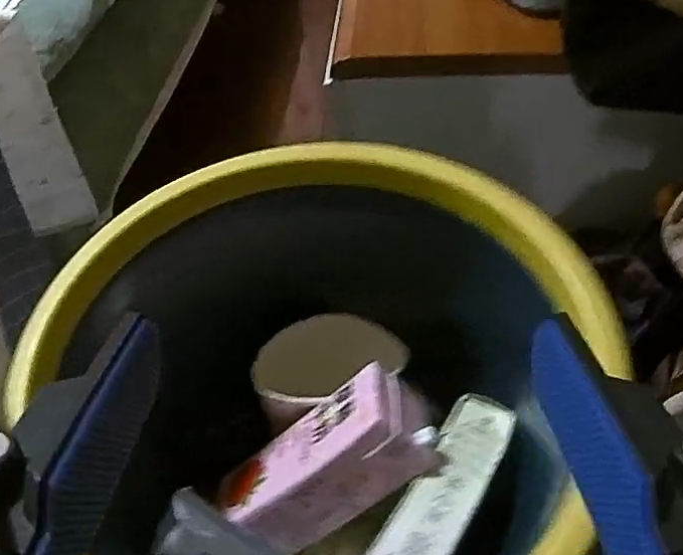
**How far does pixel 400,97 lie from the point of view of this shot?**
57 cm

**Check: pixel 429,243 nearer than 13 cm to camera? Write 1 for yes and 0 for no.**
0

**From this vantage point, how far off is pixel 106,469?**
9 cm

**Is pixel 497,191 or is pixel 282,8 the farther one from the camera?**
pixel 282,8

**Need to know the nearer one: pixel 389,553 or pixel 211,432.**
pixel 389,553

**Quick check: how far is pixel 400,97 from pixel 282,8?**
152 cm

